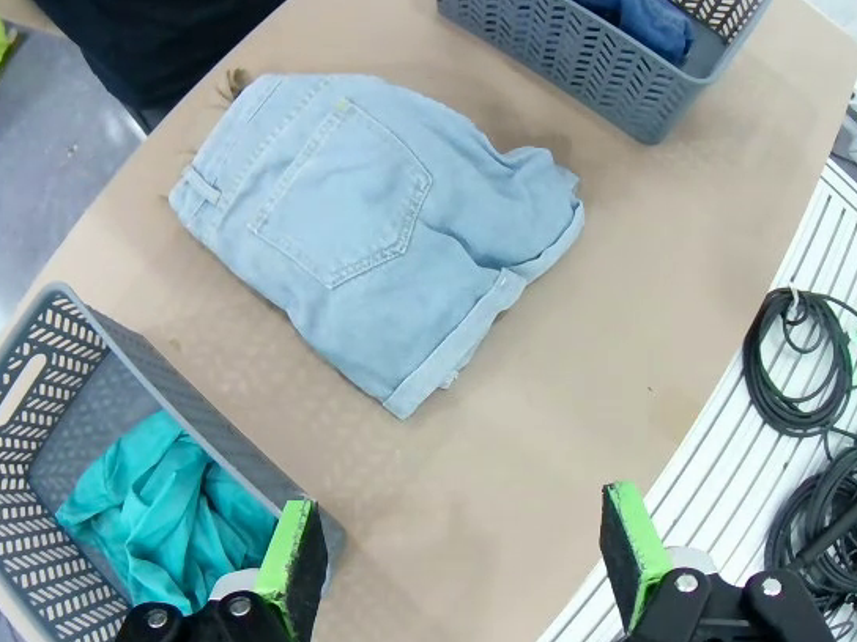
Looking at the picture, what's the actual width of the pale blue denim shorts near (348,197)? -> 208mm
